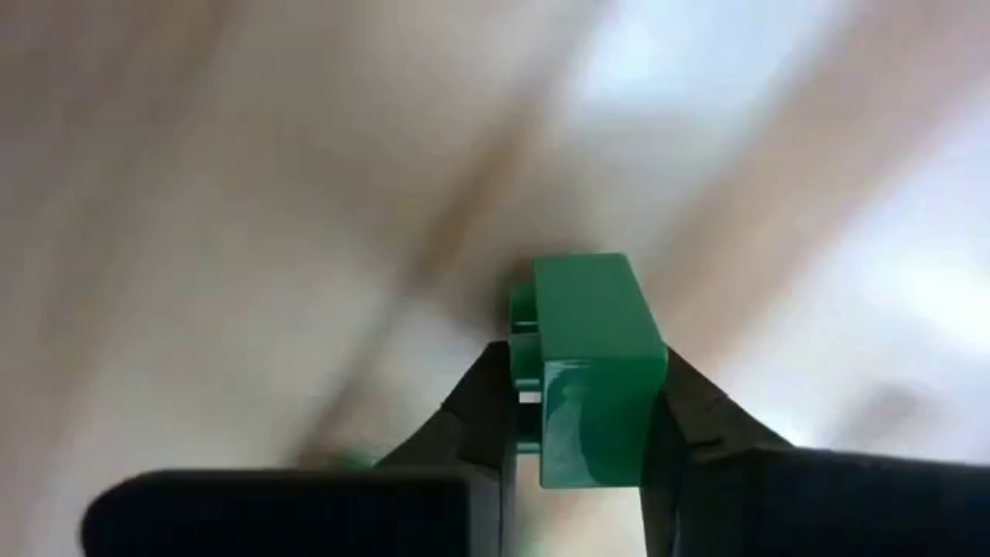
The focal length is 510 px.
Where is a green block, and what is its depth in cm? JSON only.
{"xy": [590, 348], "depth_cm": 7.7}
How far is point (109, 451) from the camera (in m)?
0.127
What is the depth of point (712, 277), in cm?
12.3
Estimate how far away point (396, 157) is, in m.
0.100
